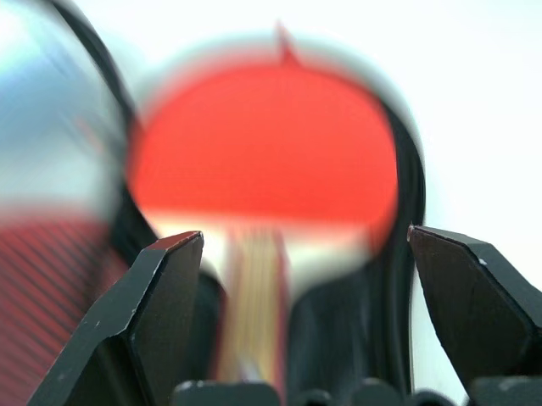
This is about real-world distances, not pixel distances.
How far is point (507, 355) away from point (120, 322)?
0.073 meters

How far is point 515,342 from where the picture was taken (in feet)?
0.204

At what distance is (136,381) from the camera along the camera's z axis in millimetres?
62

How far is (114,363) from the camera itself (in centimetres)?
5.8

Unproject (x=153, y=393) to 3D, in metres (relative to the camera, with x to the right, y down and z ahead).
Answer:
(-0.023, 0.037, 0.065)

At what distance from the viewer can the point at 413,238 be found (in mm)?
103

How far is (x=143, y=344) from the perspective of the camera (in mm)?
62

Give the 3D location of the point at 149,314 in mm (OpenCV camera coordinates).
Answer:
(-23, 22, 64)

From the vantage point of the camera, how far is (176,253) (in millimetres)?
81

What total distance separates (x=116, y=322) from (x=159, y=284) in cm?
1.2

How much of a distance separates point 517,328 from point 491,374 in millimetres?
14

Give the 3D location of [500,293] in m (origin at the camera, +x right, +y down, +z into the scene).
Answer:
(0.045, 0.018, 0.065)

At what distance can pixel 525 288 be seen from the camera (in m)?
0.066

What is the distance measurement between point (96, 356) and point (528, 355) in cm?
7.5

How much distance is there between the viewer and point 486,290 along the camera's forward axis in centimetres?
6.9

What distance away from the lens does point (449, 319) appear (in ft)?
0.270
